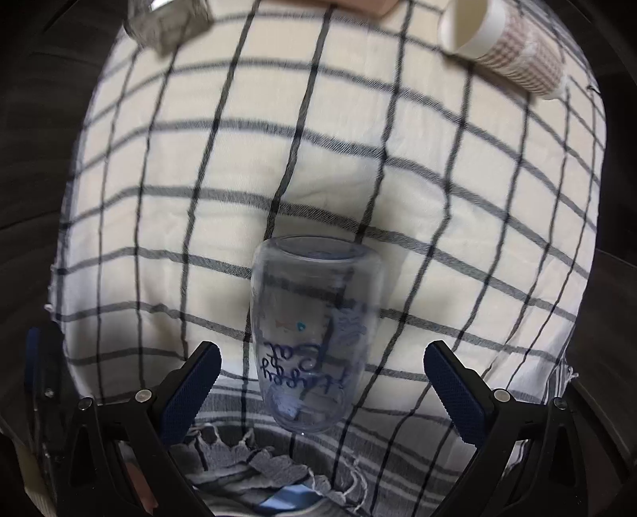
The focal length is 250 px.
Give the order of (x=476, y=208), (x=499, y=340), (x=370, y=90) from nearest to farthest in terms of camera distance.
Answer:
(x=370, y=90), (x=476, y=208), (x=499, y=340)

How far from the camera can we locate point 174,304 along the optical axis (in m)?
0.181

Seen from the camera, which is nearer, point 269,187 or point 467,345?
point 269,187

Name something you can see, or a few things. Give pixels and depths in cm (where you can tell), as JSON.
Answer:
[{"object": "checked cloth", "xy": [319, 159], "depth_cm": 14.4}, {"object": "clear glass cup", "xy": [315, 338]}]

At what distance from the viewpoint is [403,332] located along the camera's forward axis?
18.0 cm

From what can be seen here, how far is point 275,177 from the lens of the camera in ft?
0.489

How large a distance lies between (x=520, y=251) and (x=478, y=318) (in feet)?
0.226

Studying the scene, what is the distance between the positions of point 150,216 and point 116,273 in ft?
0.252

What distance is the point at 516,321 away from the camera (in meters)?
0.173

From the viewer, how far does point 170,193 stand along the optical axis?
0.501 ft

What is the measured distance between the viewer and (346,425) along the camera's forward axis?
0.217m

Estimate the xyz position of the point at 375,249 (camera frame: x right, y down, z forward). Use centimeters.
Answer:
(3.5, -1.6, 16.0)

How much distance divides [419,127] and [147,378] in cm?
33.7

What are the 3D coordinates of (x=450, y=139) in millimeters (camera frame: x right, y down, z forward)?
(88, -93, 134)

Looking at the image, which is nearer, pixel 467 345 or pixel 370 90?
pixel 370 90

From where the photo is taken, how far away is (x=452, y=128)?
131 millimetres

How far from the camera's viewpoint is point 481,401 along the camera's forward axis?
6.1cm

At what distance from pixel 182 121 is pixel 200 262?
0.366 feet
